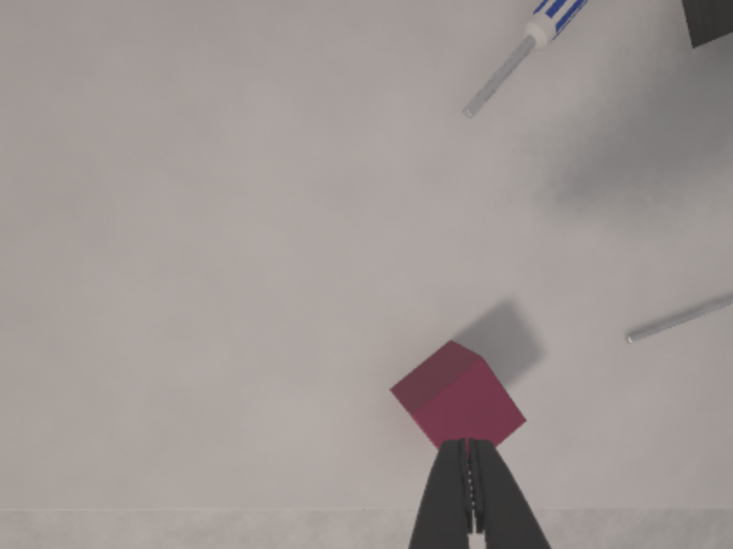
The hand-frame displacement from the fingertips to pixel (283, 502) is 3 inches left, 4 inches down and 3 inches forward.
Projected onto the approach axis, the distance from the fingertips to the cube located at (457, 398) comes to 3 inches.
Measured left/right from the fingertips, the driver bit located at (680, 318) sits 6 inches right.
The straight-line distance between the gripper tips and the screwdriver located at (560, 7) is 9 inches.
